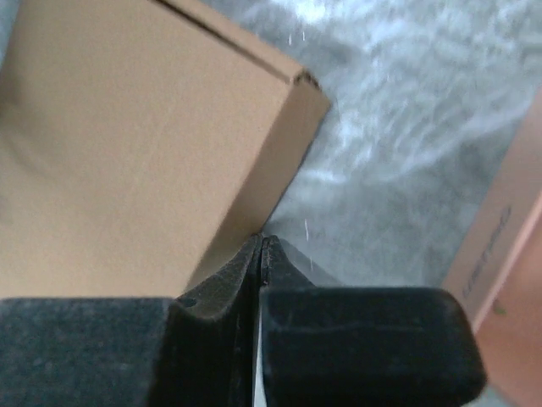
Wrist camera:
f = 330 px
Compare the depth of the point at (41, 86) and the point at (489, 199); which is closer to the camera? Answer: The point at (489, 199), I think.
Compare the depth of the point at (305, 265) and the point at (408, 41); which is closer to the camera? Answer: The point at (408, 41), I think.
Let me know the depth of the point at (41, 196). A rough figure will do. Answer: 15 cm.
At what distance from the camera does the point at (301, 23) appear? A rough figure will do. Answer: About 14 cm.
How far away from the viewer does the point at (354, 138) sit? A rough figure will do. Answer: 14 cm.
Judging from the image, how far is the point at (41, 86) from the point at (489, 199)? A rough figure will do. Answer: roughly 18 cm
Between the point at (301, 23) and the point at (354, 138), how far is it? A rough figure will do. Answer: Looks like 5 cm.
